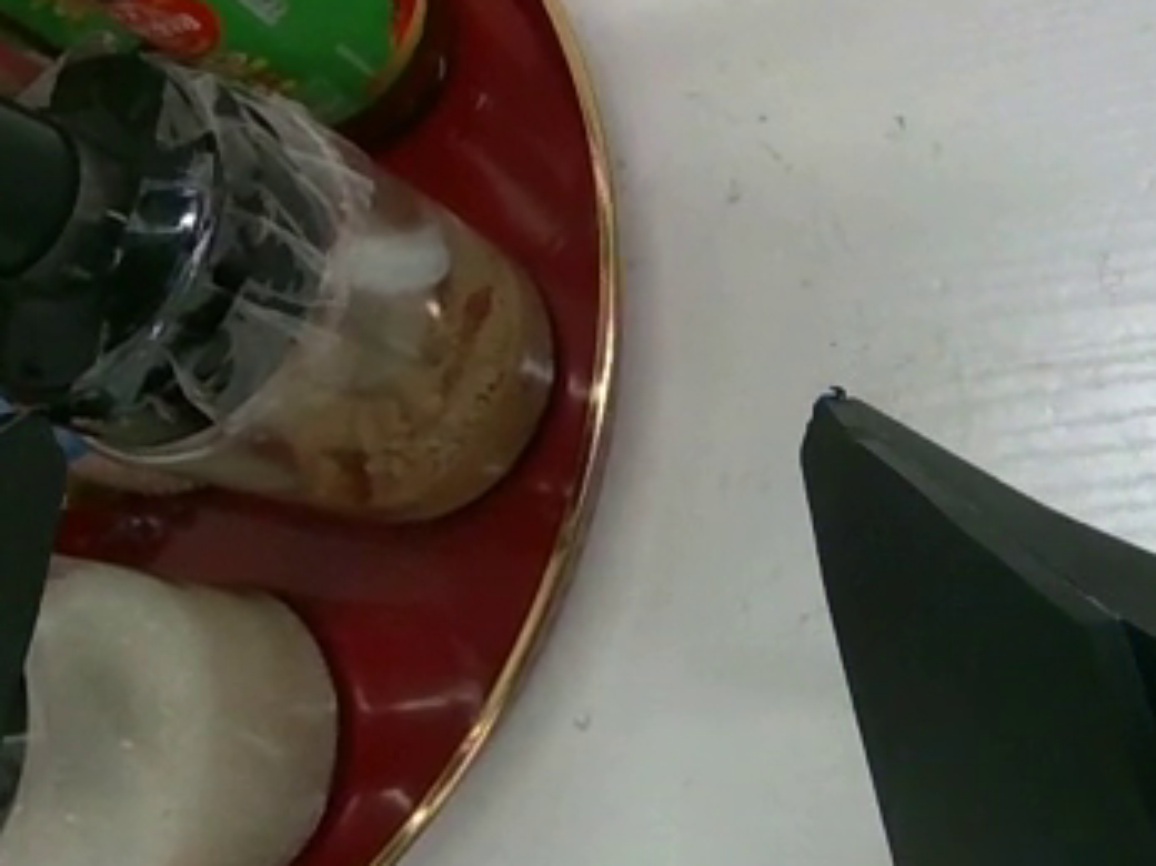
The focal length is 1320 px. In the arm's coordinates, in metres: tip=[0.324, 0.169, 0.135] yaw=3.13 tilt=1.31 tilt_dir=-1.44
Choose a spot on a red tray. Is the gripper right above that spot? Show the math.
Red tray: pixel (424, 614)
Spot straight below the gripper: (748, 583)
Error right in the picture ≈ -0.066 m
Error up in the picture ≈ -0.001 m
Picture right, in the arm's axes = (cos(yaw), sin(yaw)) = (cos(3.13), sin(3.13)) = (-1.000, 0.012)
Picture up, in the arm's axes = (-sin(yaw), cos(yaw)) = (-0.012, -1.000)
Move = error right × picture right + error up × picture up = -0.066 × (-1.000, 0.012) + (-0.001) × (-0.012, -1.000) = (0.066, 0.000) m
Goal = tip + move = (0.324, 0.169) + (0.066, 0.000) = (0.390, 0.169) m
Length of the move = √(0.066² + 0.000²) = 0.066 m
Lined up (within 0.02 m)? 0.066 ≥ 0.02, so no
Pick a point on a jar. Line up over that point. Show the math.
Jar: pixel (168, 757)
Spot straight below the gripper: (748, 583)
Error right in the picture ≈ -0.087 m
Error up in the picture ≈ -0.030 m
Picture right, in the arm's axes = (cos(yaw), sin(yaw)) = (cos(3.13), sin(3.13)) = (-1.000, 0.012)
Picture up, in the arm's axes = (-sin(yaw), cos(yaw)) = (-0.012, -1.000)
Move = error right × picture right + error up × picture up = -0.087 × (-1.000, 0.012) + (-0.030) × (-0.012, -1.000) = (0.087, 0.029) m
Goal = tip + move = (0.324, 0.169) + (0.087, 0.029) = (0.411, 0.198) m
Length of the move = √(0.087² + 0.029²) = 0.092 m
Already lined up (within 0.02 m)? 0.092 ≥ 0.02, so no
